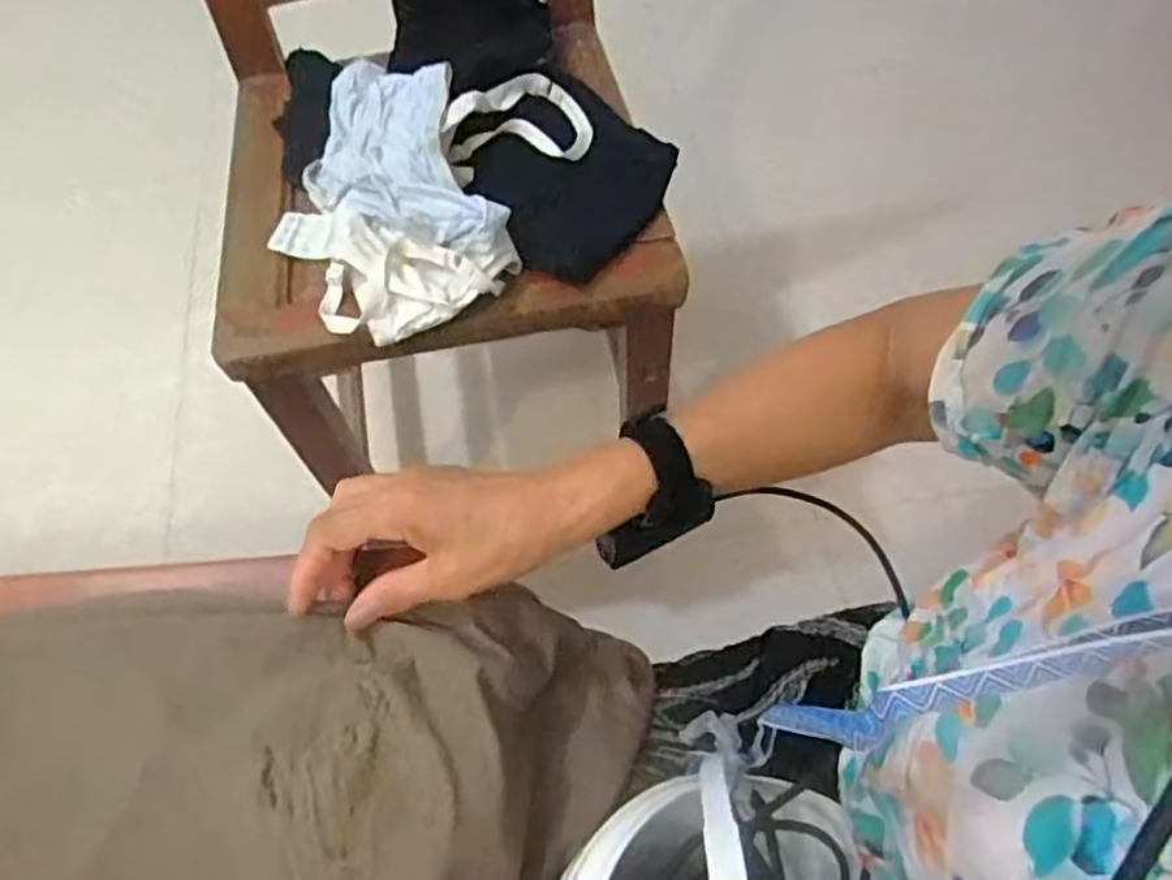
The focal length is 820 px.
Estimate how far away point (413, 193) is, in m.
0.632
